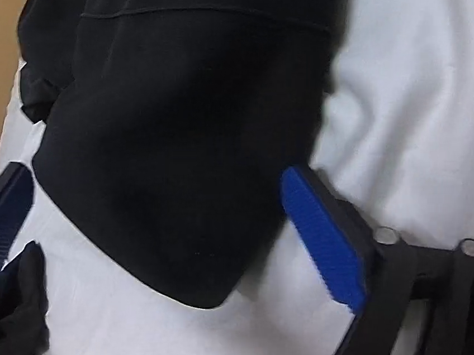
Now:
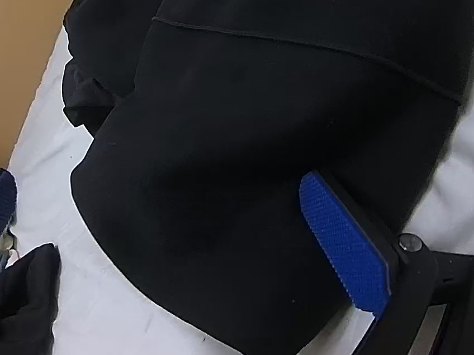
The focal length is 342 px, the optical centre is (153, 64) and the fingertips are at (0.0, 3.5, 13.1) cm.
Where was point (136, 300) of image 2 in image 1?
[102, 267]
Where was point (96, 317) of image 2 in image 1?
[76, 295]
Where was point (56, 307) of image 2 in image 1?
[46, 300]
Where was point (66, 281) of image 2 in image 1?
[50, 273]
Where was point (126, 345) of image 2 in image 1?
[99, 311]
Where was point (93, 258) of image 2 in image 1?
[66, 241]
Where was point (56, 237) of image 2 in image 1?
[37, 234]
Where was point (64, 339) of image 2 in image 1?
[56, 326]
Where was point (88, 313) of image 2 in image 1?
[69, 294]
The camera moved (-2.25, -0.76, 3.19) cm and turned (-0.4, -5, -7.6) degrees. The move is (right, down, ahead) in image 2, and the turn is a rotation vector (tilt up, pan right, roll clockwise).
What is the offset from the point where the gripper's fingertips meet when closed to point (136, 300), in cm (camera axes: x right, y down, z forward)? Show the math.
In image 1: (102, 267)
Lens distortion: too large to triangulate
Depth ~ 15.3 cm
Right of the camera ~ -0.9 cm
Down from the camera ~ 12.8 cm
From the fingertips = (right, down, depth) - fingertips = (-0.9, 12.8, 15.3) - (0.0, 3.5, 13.1) = (-0.9, 9.3, 2.2) cm
Is that point where the fingertips would close? no
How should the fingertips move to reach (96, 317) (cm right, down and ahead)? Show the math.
In image 1: (76, 295)
Lens distortion: too large to triangulate
Depth ~ 17.3 cm
Right of the camera ~ -3.6 cm
Down from the camera ~ 16.2 cm
From the fingertips = (right, down, depth) - fingertips = (-3.6, 16.2, 17.3) - (0.0, 3.5, 13.1) = (-3.6, 12.7, 4.2) cm
Is that point where the fingertips would close? no
